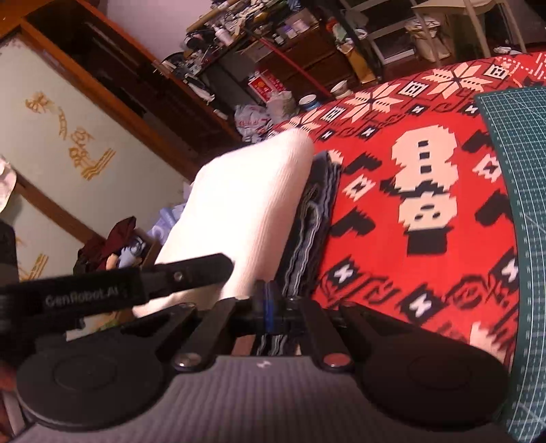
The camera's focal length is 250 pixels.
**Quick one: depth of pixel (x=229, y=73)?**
2.032 meters.

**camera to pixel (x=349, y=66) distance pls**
1.306 meters from the camera.

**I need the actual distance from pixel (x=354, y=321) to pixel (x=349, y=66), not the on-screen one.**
~1.689 meters

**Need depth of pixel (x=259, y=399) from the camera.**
Close to 0.043 meters.

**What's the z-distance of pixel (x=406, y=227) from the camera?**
The camera is 0.166 meters from pixel (x=406, y=227).

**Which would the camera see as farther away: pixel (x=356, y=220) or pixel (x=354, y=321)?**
I think pixel (x=356, y=220).

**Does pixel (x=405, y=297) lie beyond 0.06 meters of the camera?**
Yes.

